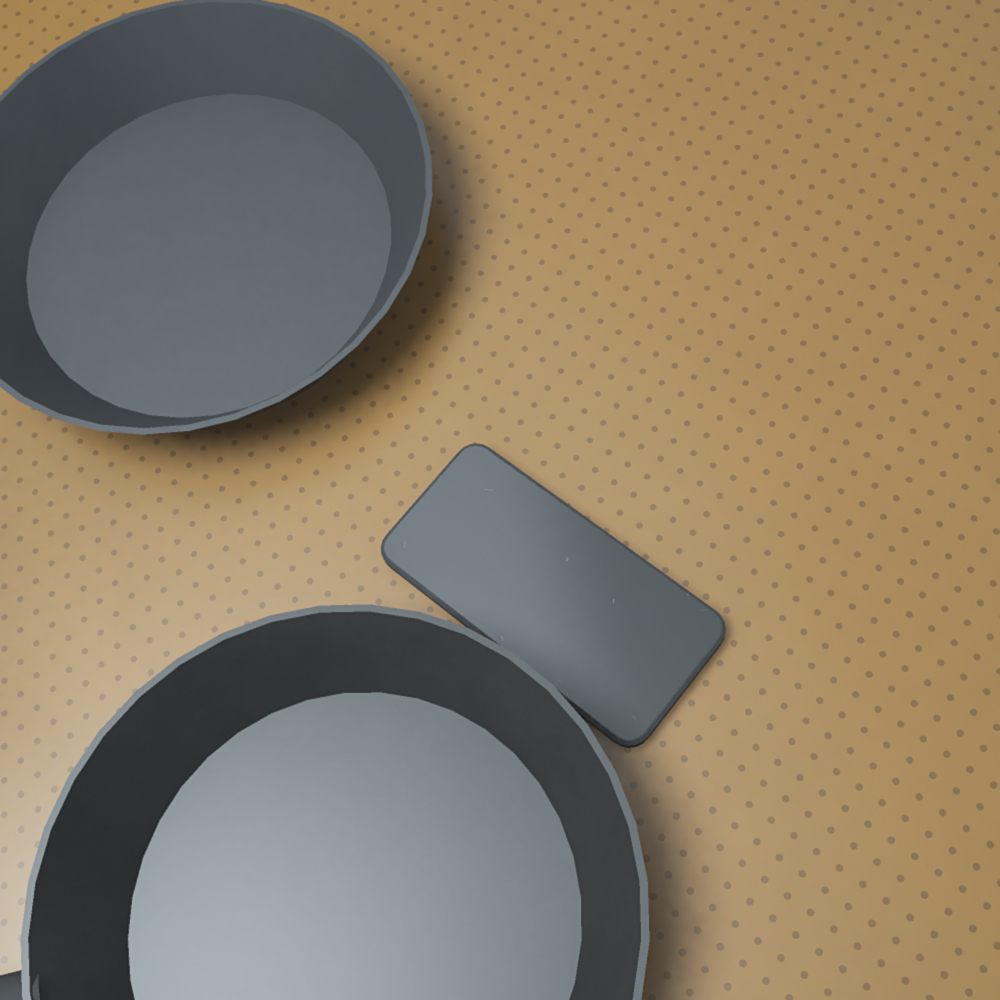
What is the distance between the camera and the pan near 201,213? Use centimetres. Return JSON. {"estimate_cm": 67.7}
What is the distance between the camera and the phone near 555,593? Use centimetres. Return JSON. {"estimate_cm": 57.9}
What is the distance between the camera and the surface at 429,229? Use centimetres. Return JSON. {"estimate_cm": 66.4}
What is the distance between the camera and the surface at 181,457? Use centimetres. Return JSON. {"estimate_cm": 63.2}
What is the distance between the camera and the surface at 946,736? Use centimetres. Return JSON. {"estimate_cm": 54.8}
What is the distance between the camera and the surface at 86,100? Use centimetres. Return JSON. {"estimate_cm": 68.9}
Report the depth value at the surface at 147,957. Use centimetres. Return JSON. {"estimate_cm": 54.6}
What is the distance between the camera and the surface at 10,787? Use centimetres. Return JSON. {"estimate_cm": 58.3}
